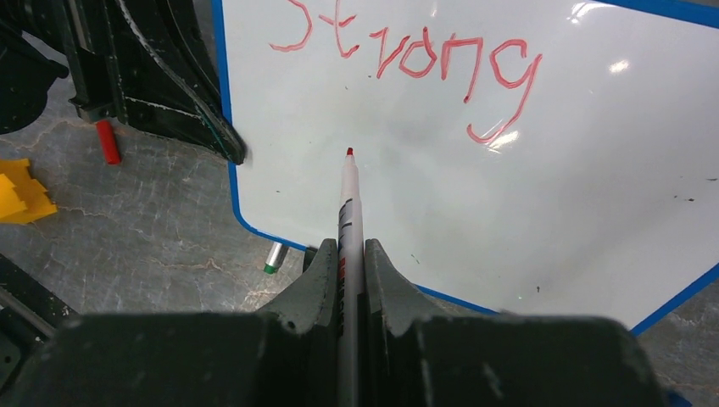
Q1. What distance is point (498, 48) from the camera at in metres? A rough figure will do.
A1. 0.17 m

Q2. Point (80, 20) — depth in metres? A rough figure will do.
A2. 0.19 m

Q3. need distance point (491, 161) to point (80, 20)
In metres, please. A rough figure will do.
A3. 0.23 m

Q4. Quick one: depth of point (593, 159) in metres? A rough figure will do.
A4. 0.18 m

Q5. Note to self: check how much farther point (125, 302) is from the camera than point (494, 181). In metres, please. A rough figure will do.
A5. 0.13 m

